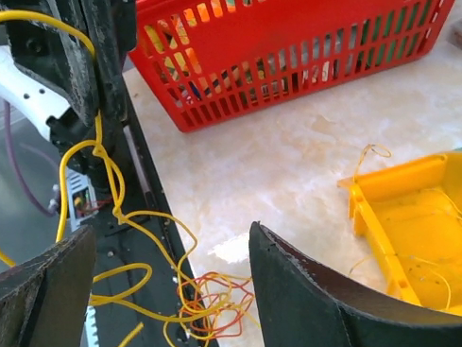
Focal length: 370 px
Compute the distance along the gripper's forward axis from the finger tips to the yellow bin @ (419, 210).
15.9 centimetres
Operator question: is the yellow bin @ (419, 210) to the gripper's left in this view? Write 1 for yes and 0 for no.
0
